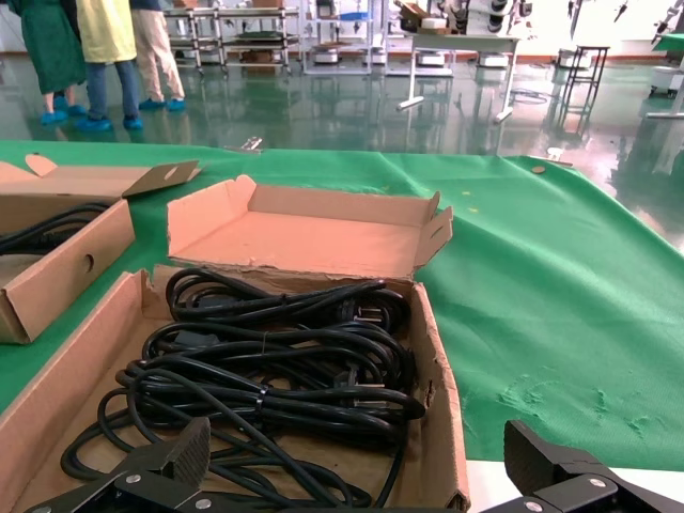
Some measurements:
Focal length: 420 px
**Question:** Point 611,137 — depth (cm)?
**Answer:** 291.5

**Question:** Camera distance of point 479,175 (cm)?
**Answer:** 63.5

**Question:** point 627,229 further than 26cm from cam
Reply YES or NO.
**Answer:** YES

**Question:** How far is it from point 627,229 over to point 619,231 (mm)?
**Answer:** 13

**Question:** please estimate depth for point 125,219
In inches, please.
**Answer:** 18.0

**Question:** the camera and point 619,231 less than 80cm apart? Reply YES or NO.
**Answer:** YES

